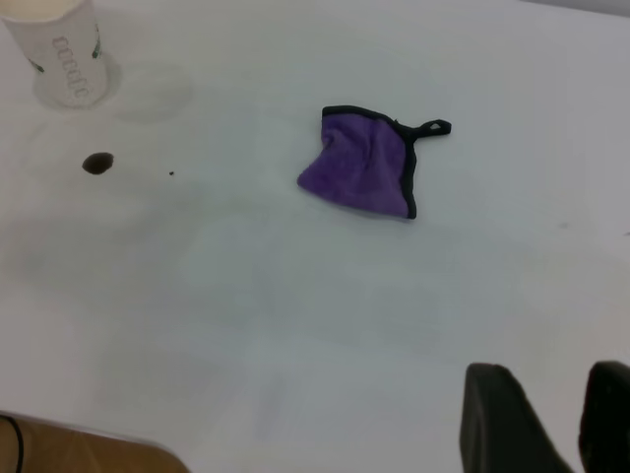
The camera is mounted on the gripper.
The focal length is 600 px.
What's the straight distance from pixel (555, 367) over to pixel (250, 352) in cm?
24.3
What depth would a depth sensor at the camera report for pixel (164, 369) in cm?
47.5
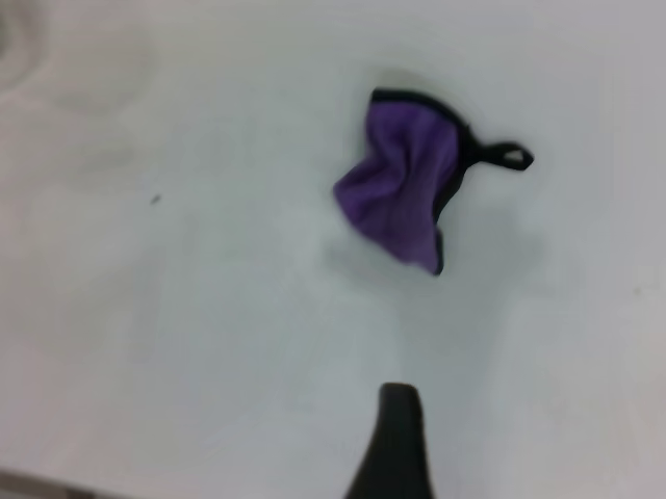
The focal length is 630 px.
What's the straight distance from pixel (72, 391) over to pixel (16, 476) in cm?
8.5
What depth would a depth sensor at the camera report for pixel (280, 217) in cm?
48.3
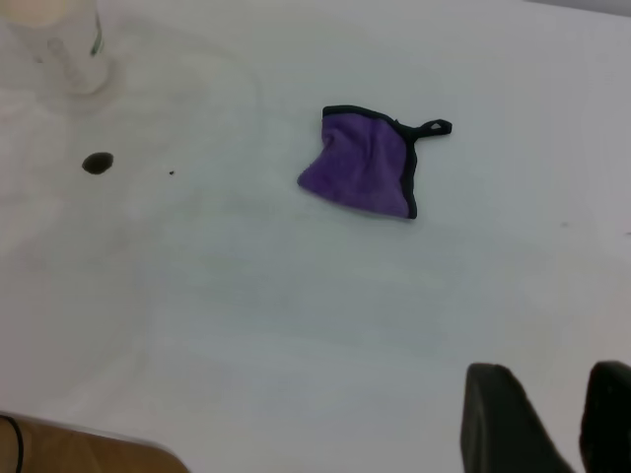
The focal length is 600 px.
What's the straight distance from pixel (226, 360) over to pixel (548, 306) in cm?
27.1
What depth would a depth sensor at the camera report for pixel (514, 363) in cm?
48.1
